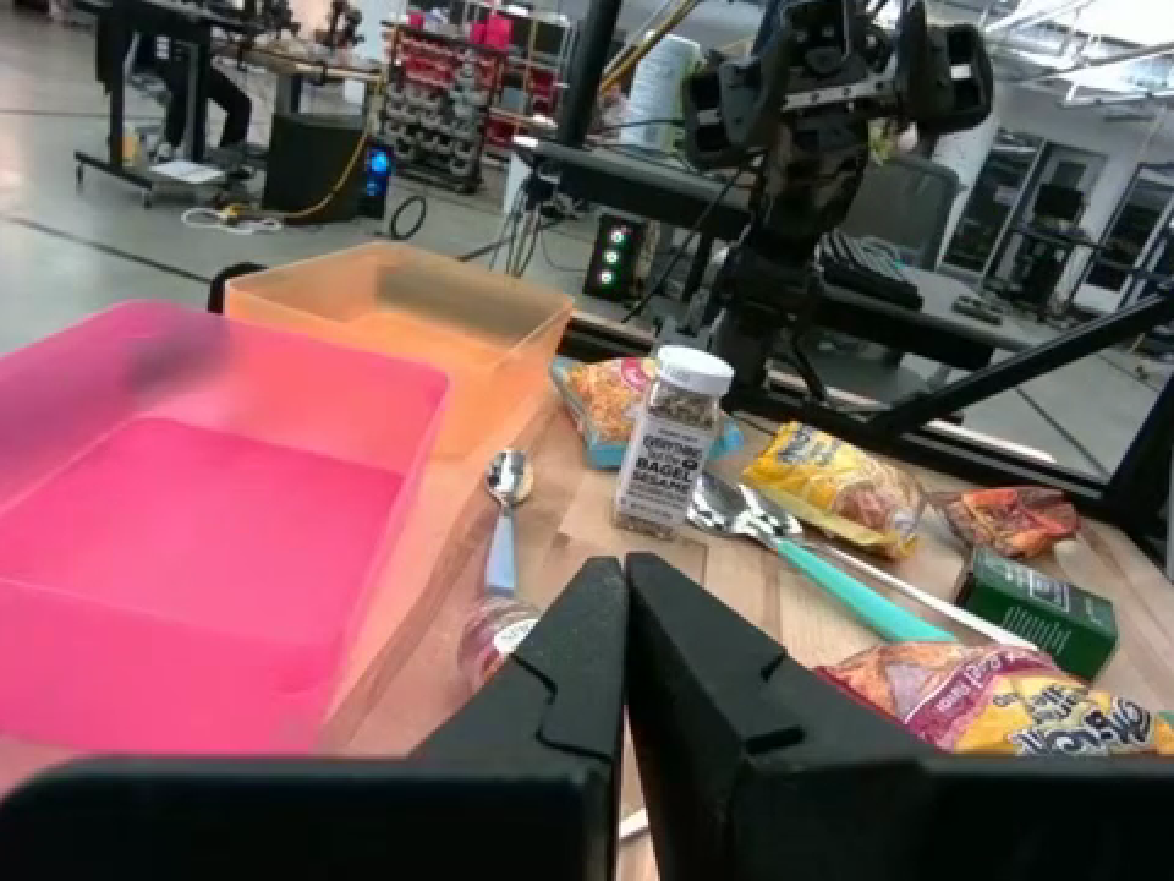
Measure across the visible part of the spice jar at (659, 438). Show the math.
Actual span ≈ 4.3 cm
Edges: (634, 430), (706, 454)
Apparent span = √((706 - 634)² + (454 - 430)²) = 76 px
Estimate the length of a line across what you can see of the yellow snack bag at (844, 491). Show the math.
Actual span ≈ 10.7 cm
Edges: (766, 453), (916, 526)
Apparent span = √((916 - 766)² + (526 - 453)²) = 167 px
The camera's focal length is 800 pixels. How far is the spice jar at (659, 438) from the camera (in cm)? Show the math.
Depth = focal length × actual span / apparent span = 800 × 4.3 / 76 = 45.3 cm
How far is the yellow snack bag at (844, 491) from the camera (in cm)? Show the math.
Depth = focal length × actual span / apparent span = 800 × 10.7 / 167 = 51.3 cm
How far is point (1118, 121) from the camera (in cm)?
394.8
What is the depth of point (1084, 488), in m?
0.711
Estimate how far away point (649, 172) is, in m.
1.186
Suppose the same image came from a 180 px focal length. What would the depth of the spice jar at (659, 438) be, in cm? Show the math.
Depth = focal length × actual span / apparent span = 180 × 4.3 / 76 = 10.2 cm
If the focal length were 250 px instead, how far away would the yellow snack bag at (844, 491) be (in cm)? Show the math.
Depth = focal length × actual span / apparent span = 250 × 10.7 / 167 = 16.0 cm
